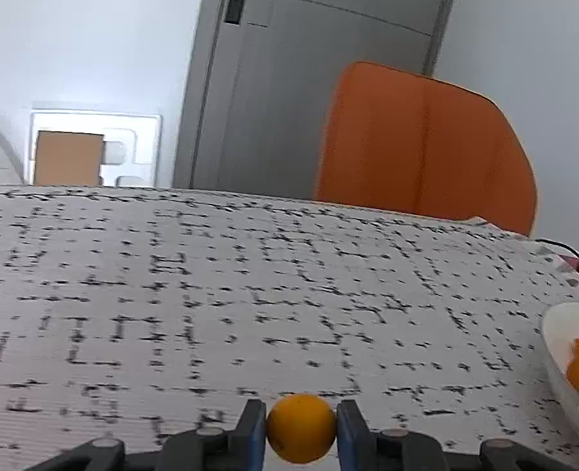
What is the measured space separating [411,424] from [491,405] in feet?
0.213

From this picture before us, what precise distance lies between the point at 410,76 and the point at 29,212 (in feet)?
2.262

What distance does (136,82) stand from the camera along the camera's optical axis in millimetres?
1531

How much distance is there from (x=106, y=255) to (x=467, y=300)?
0.961ft

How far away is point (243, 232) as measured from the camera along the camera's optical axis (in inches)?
16.42

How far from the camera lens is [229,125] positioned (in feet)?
5.469

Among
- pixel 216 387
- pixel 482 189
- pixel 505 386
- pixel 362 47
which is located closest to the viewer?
pixel 216 387

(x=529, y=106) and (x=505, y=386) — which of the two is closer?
(x=505, y=386)

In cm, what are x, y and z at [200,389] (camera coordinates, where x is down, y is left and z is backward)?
(7.7, 4.6, -23.1)

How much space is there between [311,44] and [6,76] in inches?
42.14

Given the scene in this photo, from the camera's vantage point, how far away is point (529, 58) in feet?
4.063

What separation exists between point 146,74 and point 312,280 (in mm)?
1404

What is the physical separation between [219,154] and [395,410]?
60.49 inches

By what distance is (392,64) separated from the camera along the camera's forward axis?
67.34 inches

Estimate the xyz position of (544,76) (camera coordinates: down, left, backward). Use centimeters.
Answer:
(-47.8, -72.0, -118.3)

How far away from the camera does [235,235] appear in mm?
409

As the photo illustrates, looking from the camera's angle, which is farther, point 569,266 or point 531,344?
point 569,266

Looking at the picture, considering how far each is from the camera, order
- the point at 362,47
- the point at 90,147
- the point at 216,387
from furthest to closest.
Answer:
the point at 362,47, the point at 90,147, the point at 216,387

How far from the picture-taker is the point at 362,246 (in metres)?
0.432

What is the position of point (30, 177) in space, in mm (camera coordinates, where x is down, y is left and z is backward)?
(-225, 903, -1496)

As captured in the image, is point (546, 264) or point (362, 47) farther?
point (362, 47)

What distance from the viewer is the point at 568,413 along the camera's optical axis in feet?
0.810

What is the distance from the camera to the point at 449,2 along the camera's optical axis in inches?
63.72
